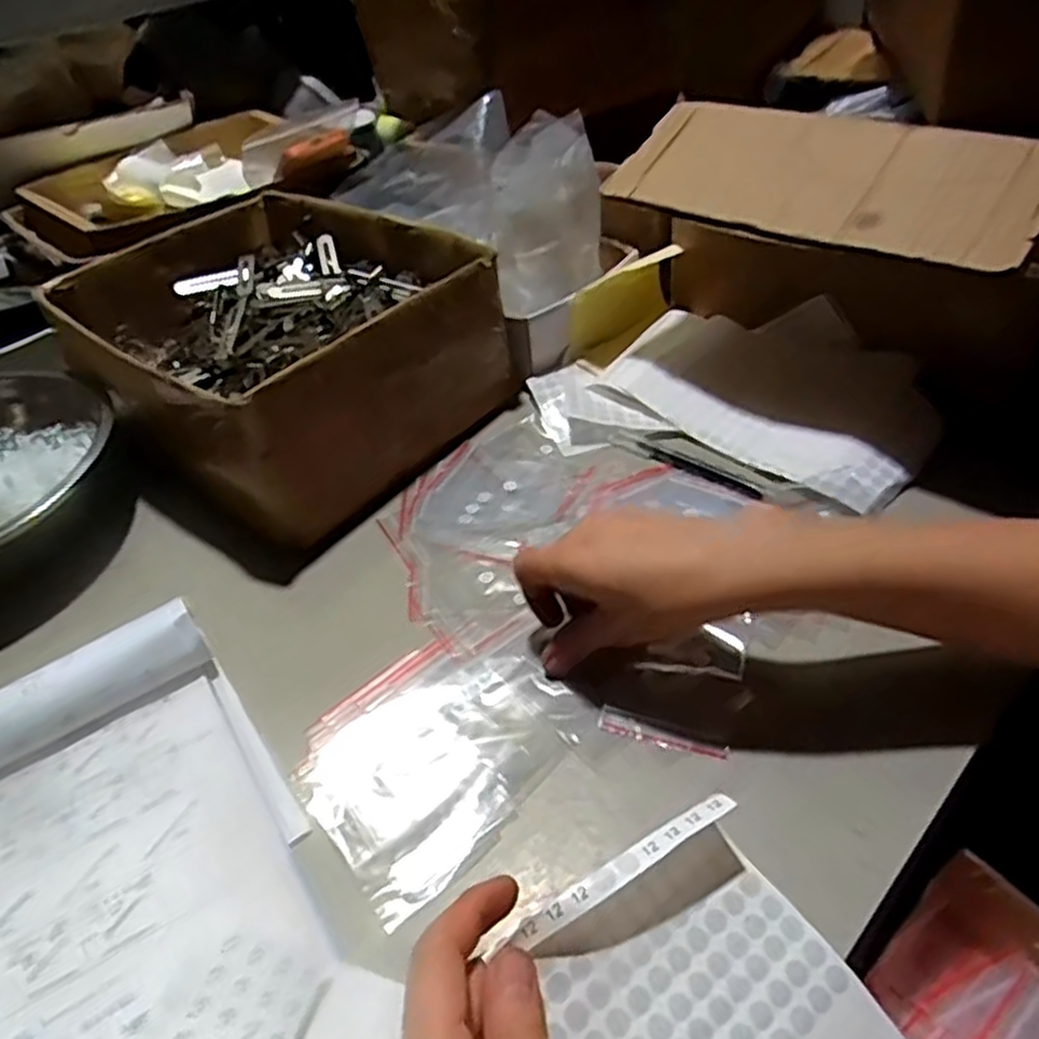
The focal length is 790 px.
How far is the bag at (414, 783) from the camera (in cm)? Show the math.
Edges: (348, 866), (568, 692)
Actual size ≈ 15.3 cm
Size in pixels = sqrt((568 - 348)^2 + (866 - 692)^2) = 280 px
Distance = focal length * actual size / size in pixels = 790 * 15.3 / 280 = 43.2 cm
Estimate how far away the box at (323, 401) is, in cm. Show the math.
Edges: (184, 473), (490, 247)
Actual size ≈ 32.3 cm
Size in pixels = sqrt((490 - 184)^2 + (473 - 247)^2) = 380 px
Distance = focal length * actual size / size in pixels = 790 * 32.3 / 380 = 67.1 cm
